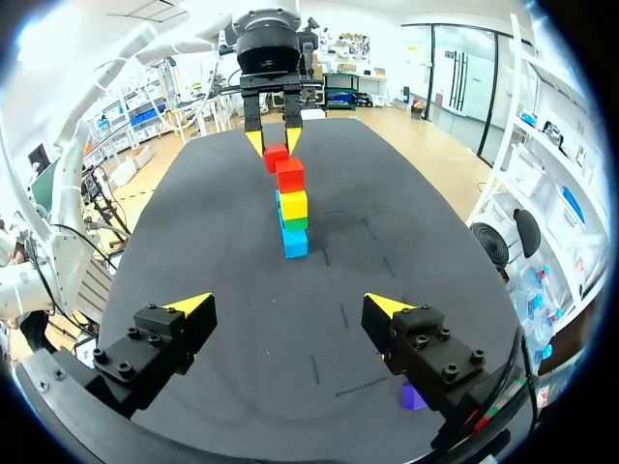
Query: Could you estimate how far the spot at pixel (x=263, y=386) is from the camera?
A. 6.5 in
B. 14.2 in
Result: A. 6.5 in
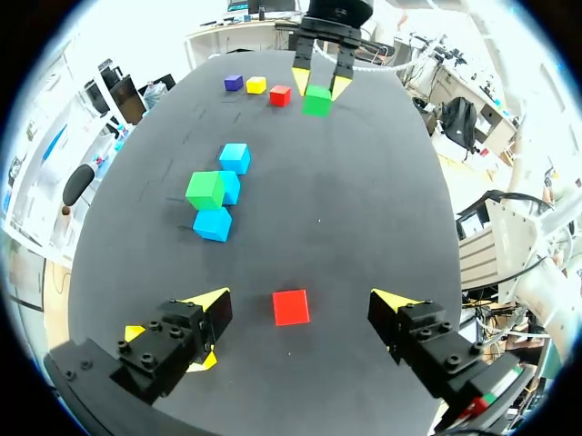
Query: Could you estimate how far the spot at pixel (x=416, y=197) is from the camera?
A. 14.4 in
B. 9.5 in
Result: B. 9.5 in
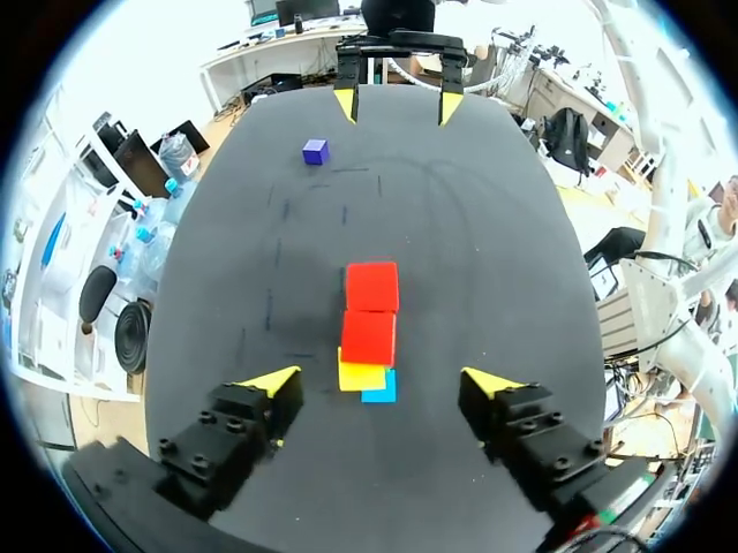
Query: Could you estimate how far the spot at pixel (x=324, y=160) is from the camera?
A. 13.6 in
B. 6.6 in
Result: A. 13.6 in
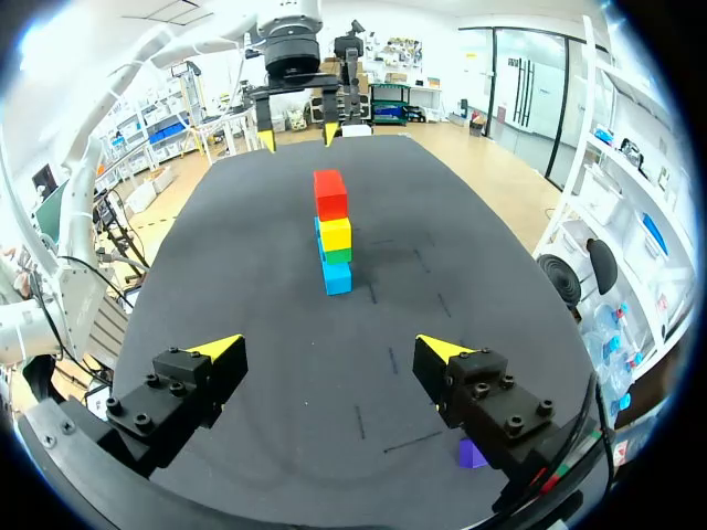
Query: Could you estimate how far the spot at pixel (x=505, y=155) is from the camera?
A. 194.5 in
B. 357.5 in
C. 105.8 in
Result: C. 105.8 in
